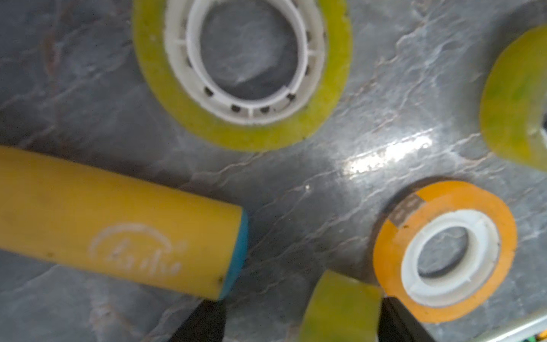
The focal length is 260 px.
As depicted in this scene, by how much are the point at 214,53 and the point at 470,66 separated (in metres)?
0.082

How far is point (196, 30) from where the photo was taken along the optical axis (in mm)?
66

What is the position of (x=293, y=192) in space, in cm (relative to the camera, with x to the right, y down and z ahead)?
(0.7, 0.7, 8.9)

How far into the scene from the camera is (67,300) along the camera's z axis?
0.097 meters

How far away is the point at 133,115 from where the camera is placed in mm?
79

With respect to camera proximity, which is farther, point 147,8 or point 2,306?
point 2,306

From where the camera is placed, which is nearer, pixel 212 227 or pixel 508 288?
pixel 212 227

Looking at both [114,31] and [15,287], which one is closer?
[114,31]

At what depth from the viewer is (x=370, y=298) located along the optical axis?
7.8 centimetres

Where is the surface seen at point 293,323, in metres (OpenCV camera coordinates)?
(0.009, 0.058, 0.105)

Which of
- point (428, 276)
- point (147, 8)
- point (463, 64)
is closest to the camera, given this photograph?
point (147, 8)

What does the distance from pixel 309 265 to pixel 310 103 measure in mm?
60

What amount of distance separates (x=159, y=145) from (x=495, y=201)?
0.116m

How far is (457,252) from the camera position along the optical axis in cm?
9.9

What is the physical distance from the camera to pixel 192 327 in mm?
82

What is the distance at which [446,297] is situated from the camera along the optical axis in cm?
9.8

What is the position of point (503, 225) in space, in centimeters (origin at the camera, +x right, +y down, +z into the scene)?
(8.5, 1.9, 8.8)

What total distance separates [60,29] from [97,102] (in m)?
0.018

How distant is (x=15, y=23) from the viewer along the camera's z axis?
7.2 centimetres

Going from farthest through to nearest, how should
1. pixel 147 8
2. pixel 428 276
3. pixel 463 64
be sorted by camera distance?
1. pixel 428 276
2. pixel 463 64
3. pixel 147 8

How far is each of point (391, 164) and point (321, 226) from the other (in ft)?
0.107

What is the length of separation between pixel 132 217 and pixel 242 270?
45mm

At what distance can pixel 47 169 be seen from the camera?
67 mm
